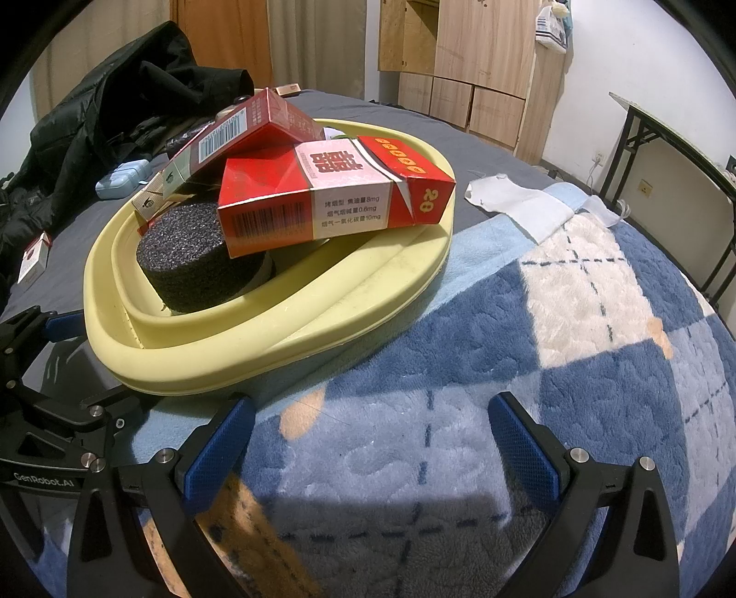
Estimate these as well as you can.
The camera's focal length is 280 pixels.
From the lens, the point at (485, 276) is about 15.4cm away.
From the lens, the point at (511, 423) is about 9.0cm away.
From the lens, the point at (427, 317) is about 13.7cm away.
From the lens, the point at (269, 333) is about 9.1cm away.
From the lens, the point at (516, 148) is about 145.1cm away.
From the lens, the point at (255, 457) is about 9.7cm away.
